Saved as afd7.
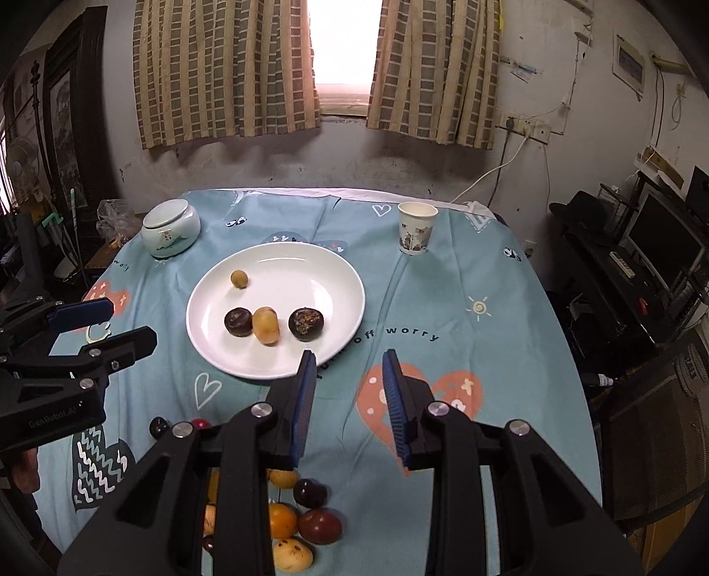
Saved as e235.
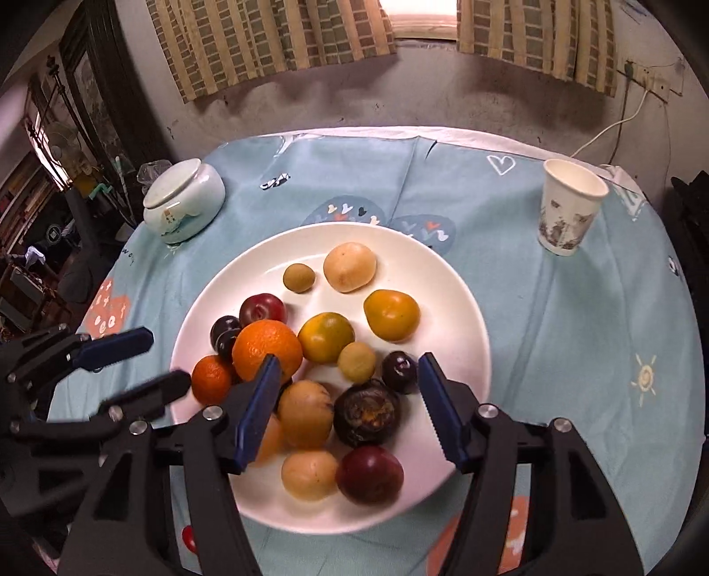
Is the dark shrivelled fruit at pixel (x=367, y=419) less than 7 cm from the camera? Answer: No.
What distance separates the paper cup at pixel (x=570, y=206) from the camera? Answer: Somewhere near 17.8 cm.
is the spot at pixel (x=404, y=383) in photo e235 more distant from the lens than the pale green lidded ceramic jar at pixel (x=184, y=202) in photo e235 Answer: No.
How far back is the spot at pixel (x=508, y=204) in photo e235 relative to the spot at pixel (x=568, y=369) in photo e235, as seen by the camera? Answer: Around 10.1 cm, I think.
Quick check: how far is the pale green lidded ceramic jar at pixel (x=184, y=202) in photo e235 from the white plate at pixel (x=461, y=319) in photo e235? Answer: It's about 35.2 cm.
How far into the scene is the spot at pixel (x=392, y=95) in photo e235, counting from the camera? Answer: 71.5 cm or so.
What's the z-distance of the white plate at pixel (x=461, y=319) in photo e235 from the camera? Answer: It's roughly 18.5 cm from the lens.
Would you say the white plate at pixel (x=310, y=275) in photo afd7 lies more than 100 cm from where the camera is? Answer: No.
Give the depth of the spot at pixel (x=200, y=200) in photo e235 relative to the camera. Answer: Maybe 31.9 cm.
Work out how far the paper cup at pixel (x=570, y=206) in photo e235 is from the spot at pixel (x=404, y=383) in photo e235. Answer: About 21.1 cm, straight-line.
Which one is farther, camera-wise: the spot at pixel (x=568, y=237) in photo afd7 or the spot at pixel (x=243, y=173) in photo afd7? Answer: It would be the spot at pixel (x=243, y=173) in photo afd7.
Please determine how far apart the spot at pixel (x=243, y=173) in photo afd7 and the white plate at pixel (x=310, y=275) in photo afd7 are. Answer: roughly 92.6 cm
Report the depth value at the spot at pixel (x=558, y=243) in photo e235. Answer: Estimated at 21.4 cm.
